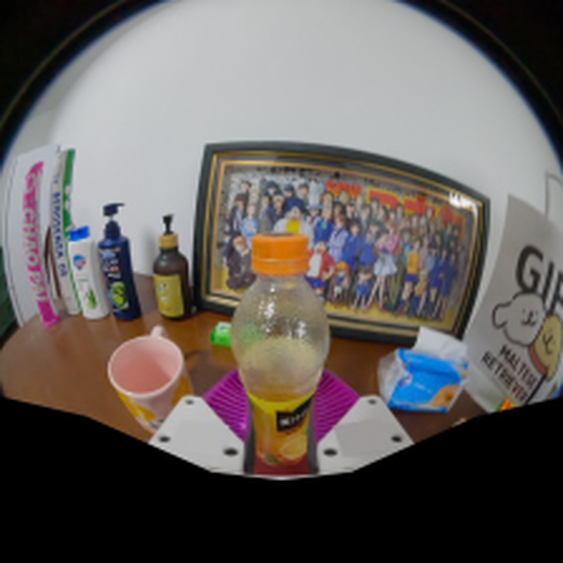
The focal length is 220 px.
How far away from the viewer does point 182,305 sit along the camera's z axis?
404 millimetres

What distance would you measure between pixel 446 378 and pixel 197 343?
0.42m

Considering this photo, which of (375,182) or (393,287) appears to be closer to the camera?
(375,182)

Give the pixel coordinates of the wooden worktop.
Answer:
[64, 373]

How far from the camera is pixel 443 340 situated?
234 millimetres

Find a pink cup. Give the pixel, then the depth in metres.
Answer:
(147, 380), 0.227 metres

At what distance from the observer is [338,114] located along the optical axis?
0.36 m

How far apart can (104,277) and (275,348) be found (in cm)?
43.9

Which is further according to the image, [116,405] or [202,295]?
[202,295]

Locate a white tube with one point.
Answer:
(81, 272)

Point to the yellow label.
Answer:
(280, 415)

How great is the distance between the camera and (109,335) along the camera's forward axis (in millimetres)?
325

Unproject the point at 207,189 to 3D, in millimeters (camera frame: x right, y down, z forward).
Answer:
(-149, -179, 390)

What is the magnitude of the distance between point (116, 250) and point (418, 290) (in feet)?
1.92

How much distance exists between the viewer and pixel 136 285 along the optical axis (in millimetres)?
534

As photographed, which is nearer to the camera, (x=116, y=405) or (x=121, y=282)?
(x=116, y=405)

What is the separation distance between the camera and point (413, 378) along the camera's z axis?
0.785 feet

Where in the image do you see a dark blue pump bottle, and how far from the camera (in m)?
(119, 267), 0.334 m

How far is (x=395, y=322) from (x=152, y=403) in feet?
1.41

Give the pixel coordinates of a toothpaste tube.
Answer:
(36, 240)

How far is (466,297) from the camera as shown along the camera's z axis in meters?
0.35

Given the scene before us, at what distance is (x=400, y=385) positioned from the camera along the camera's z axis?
243 millimetres

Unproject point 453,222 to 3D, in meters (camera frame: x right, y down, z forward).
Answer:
(0.350, -0.119, 0.334)
